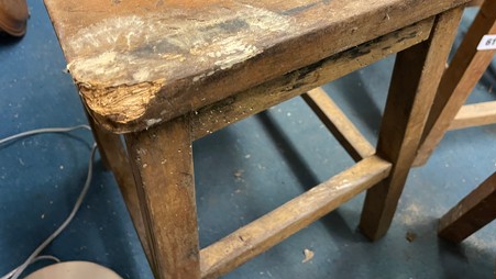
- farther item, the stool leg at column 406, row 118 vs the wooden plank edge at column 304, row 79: The stool leg.
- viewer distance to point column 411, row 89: 30 inches.
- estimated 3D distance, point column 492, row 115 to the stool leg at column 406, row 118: 12 inches.
